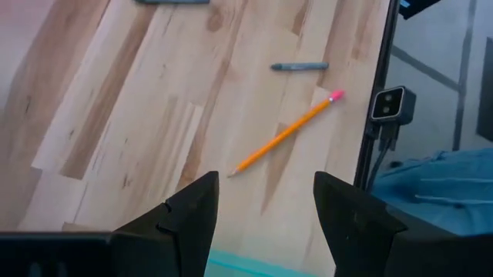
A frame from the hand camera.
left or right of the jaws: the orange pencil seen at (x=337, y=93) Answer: right
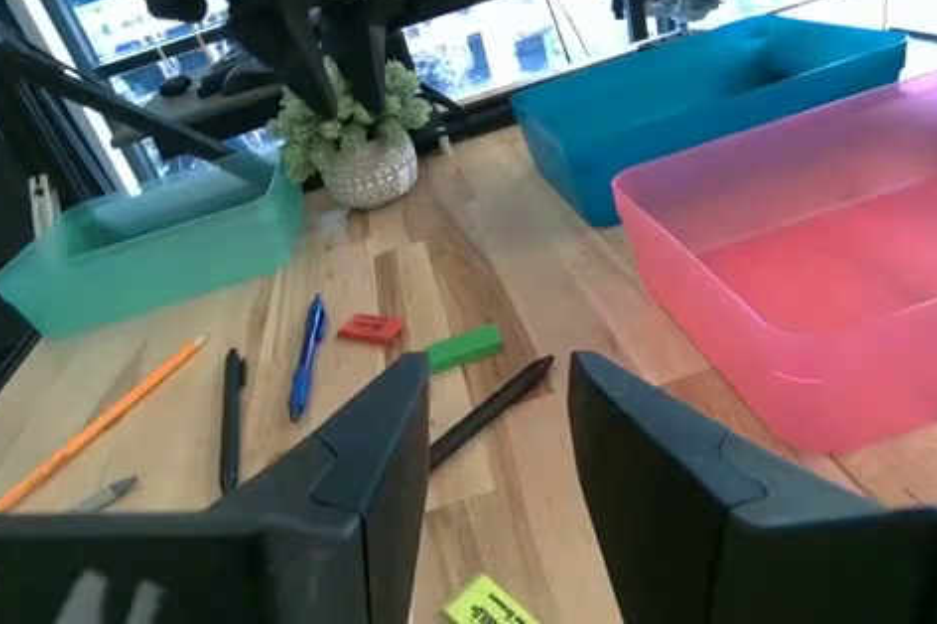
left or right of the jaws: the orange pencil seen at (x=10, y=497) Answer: left
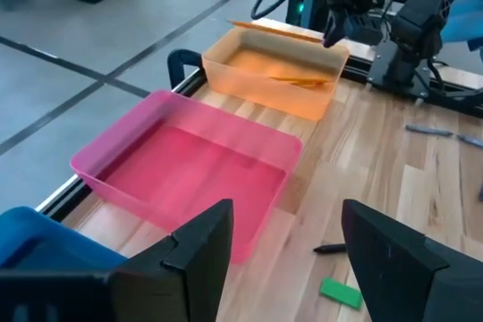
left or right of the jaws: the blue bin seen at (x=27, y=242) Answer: left
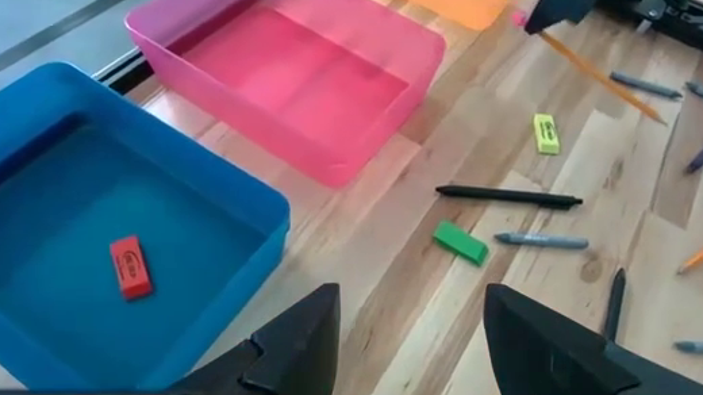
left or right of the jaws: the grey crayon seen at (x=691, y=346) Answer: right
